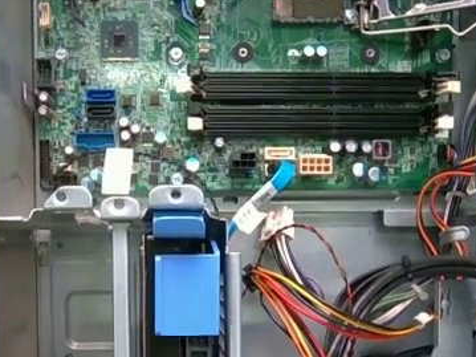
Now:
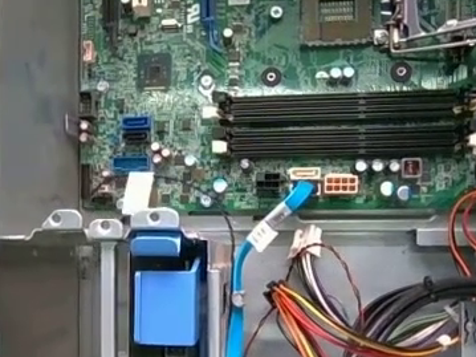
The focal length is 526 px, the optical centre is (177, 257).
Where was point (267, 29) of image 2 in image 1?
[238, 2]
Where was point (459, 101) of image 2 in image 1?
[425, 85]
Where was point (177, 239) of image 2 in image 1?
[201, 219]
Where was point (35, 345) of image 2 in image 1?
[3, 341]
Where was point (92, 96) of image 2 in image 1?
[51, 64]
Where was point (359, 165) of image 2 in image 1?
[334, 145]
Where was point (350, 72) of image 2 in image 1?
[323, 51]
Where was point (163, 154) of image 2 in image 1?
[132, 131]
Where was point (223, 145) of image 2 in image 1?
[199, 122]
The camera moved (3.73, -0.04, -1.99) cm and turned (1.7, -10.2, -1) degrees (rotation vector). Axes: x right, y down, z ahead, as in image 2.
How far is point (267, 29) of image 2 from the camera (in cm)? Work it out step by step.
Match in image 1: (238, 2)
Lens distortion: small
Corrected for the turn = (238, 2) rotated by (-1.7, 10.2, 1) degrees = (339, 14)
Shift in x = 339 - 267 = 72 px
Pixels from centre = 339 - 177 = 162 px
Depth = (focal length × move right - pixels from centre × move ahead) / shift = (526 × 3.73 - 162 × (-1.99)) / 72 = (1961.98 - (-322.38)) / 72 = 2284.36 / 72 = 31.7 cm
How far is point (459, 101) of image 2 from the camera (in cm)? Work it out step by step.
Match in image 1: (425, 85)
Lens distortion: small
Corrected for the turn = (425, 85) rotated by (-1.7, 10.2, 1) degrees = (551, 90)
Shift in x = 551 - 459 = 92 px
Pixels from centre = 551 - 177 = 374 px
Depth = (focal length × move right - pixels from centre × move ahead) / shift = (526 × 3.73 - 374 × (-1.99)) / 92 = (1961.98 - (-744.26)) / 92 = 2706.24 / 92 = 29.4 cm
